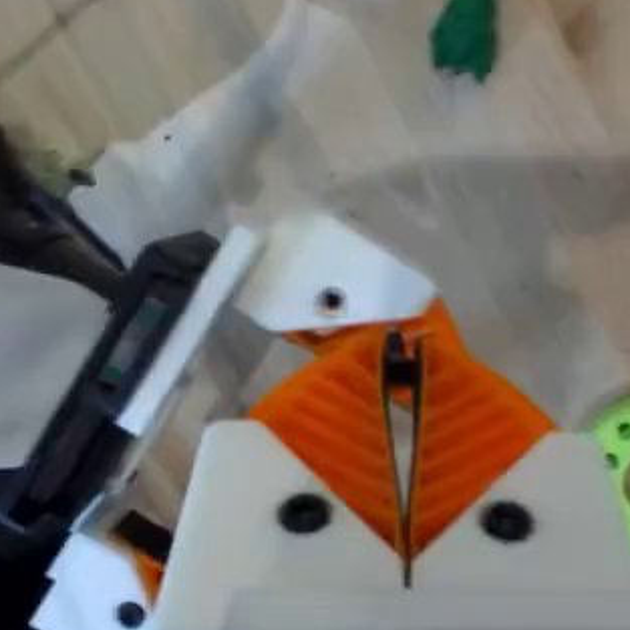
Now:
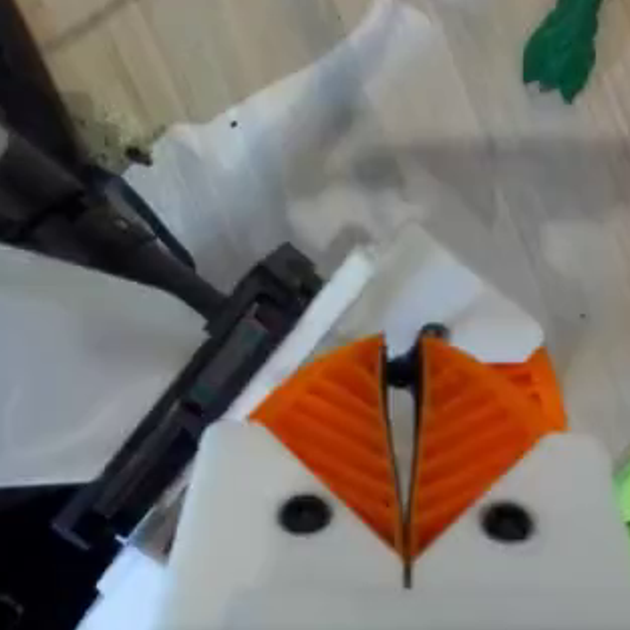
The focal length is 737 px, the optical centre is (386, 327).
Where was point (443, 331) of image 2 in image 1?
[340, 295]
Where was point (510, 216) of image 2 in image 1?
[440, 198]
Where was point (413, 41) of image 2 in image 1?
[326, 40]
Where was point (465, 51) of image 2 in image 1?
[378, 45]
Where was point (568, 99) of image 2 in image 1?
[480, 81]
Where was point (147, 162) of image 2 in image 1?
[90, 183]
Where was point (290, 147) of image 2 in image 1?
[223, 155]
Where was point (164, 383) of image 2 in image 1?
[75, 366]
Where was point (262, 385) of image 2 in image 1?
[167, 363]
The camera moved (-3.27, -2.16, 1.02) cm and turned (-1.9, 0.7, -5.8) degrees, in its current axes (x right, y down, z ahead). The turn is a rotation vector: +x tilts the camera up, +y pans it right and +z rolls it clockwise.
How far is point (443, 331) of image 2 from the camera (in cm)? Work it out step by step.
Match in image 1: (340, 295)
Lens distortion: small
Corrected for the turn = (340, 295) rotated by (1.9, -0.7, 5.8) degrees = (336, 266)
Shift in x = 336 - 443 = -107 px
Pixels from centre = 336 - 386 = -50 px
Depth = (focal length × move right - pixels from centre × move ahead) / shift = (737 × (-3.27) - (-50) × 1.02) / (-107) = (-2409.99 - (-51)) / (-107) = -2358.99 / (-107) = 22.0 cm
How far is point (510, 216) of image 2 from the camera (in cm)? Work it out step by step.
Match in image 1: (440, 198)
Lens distortion: small
Corrected for the turn = (440, 198) rotated by (1.9, -0.7, 5.8) degrees = (445, 179)
Shift in x = 445 - 510 = -65 px
Pixels from centre = 445 - 386 = 59 px
Depth = (focal length × move right - pixels from centre × move ahead) / shift = (737 × (-3.27) - 59 × 1.02) / (-65) = (-2409.99 - 60.18) / (-65) = -2470.17 / (-65) = 38.0 cm
